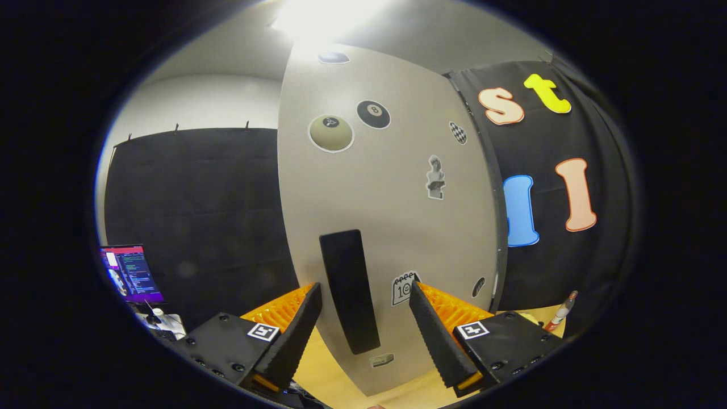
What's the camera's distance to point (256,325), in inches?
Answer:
2.4 in
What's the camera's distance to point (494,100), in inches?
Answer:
19.6 in
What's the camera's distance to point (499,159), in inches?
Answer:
21.6 in
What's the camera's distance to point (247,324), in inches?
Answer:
2.4 in
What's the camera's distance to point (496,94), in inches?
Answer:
18.9 in
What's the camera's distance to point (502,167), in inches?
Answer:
21.4 in
